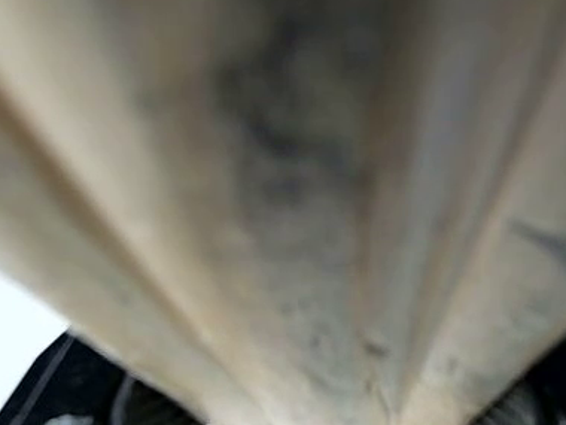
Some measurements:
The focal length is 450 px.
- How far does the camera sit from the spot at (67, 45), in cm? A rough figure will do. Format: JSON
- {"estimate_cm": 4}
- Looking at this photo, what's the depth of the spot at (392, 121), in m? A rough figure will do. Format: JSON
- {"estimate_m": 0.03}
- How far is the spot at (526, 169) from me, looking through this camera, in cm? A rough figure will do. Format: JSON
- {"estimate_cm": 4}
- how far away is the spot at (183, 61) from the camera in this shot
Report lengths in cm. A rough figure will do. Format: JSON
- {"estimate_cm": 4}
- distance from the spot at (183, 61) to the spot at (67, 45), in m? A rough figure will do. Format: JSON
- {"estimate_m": 0.01}
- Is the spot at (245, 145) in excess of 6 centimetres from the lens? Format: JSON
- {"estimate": false}
